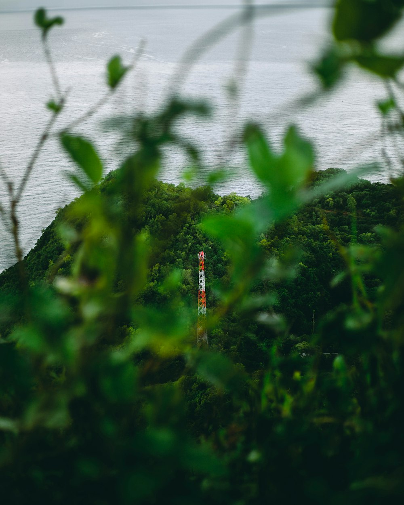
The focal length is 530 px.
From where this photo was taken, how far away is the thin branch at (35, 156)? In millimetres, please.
~601 mm
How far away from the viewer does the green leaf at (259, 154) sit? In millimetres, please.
~426 mm
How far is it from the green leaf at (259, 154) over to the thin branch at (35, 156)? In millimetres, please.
~295 mm
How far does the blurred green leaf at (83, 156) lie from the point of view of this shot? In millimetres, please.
~471 mm
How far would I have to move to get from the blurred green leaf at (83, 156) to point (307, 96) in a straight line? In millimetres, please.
~207 mm
